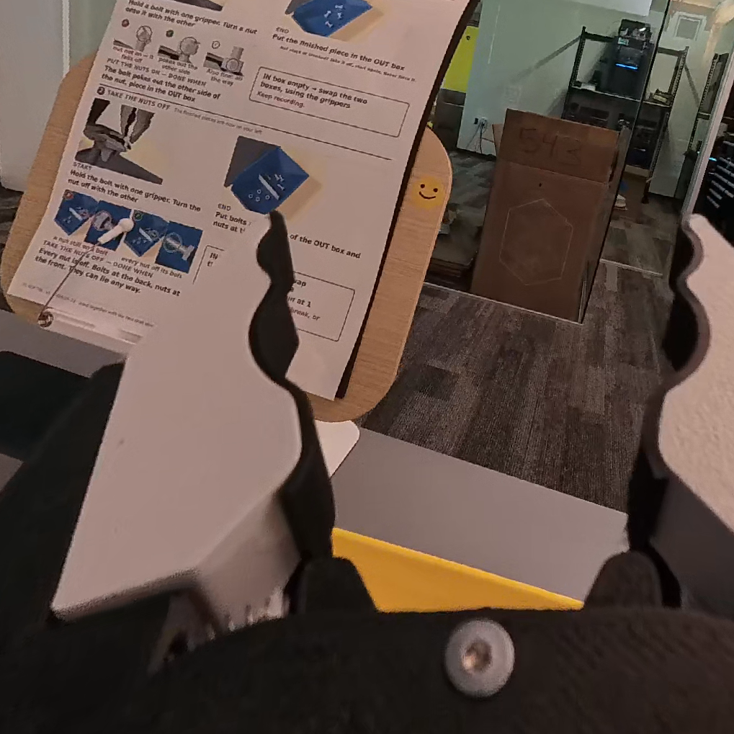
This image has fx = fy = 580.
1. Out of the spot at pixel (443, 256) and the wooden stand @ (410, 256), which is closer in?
the wooden stand @ (410, 256)
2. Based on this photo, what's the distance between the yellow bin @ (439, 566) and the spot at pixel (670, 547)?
~322 millimeters
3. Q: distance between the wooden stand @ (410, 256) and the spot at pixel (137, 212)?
~223 millimeters
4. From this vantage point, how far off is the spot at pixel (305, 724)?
~55 millimeters
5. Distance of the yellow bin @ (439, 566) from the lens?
~379 millimeters
